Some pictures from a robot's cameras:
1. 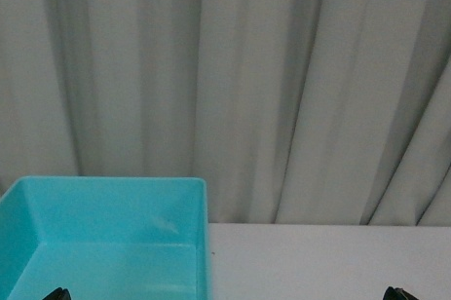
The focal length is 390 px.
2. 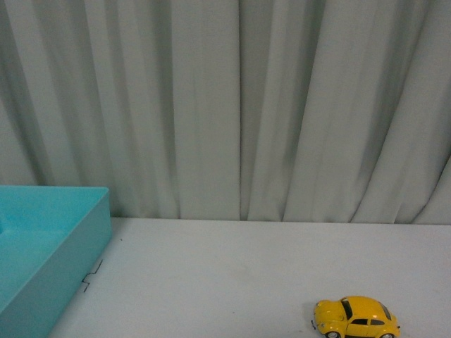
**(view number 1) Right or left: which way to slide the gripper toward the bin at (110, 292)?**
left

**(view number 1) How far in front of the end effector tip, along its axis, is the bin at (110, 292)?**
about 10.7 inches

